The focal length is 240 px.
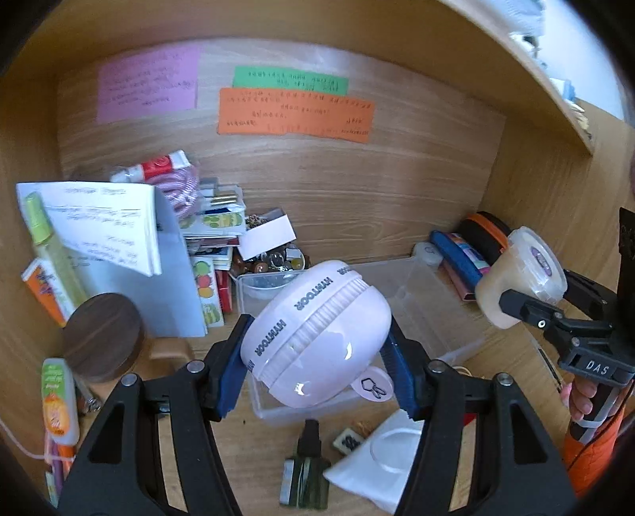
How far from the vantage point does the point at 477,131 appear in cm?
34.6

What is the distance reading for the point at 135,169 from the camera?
0.190 m

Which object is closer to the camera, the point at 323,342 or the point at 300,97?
the point at 323,342

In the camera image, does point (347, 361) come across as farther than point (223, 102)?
No

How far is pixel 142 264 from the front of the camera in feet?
0.485

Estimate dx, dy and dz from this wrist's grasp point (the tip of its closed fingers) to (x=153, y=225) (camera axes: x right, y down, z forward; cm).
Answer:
(-10.9, -5.6, 0.5)

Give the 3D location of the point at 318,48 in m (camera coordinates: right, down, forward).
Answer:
(0.001, -0.259, 0.220)

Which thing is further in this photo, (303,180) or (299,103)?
(303,180)

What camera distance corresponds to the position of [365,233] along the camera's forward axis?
0.425 m

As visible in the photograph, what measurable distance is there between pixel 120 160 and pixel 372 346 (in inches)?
13.98

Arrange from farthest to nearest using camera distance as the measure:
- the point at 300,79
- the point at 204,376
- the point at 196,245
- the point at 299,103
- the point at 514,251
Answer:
1. the point at 299,103
2. the point at 300,79
3. the point at 196,245
4. the point at 514,251
5. the point at 204,376

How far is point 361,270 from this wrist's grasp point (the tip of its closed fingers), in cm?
19.3

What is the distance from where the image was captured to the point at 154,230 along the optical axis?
0.452 feet

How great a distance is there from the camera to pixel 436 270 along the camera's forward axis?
0.454m

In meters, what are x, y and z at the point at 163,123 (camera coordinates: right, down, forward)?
(-0.192, -0.167, 0.225)

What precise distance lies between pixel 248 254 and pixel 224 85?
8.50 inches

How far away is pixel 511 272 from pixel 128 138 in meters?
0.422

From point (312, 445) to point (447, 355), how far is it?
0.518 feet

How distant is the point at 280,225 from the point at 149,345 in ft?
0.646

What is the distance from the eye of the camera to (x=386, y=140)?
32.8 cm

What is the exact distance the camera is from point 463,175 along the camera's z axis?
40.2cm

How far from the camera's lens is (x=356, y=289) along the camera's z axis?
86mm

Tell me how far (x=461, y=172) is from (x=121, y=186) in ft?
1.676

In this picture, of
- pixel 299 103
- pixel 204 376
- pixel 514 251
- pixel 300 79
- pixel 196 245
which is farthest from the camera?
pixel 299 103

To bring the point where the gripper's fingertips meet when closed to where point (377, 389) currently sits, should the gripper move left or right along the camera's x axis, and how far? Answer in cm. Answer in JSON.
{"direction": "right", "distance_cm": 2.5}

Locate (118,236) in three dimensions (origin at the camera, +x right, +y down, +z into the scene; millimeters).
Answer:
(-147, -16, 136)

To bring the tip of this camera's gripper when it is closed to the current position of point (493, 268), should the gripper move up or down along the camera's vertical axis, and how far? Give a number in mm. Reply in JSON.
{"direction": "up", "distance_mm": 27}
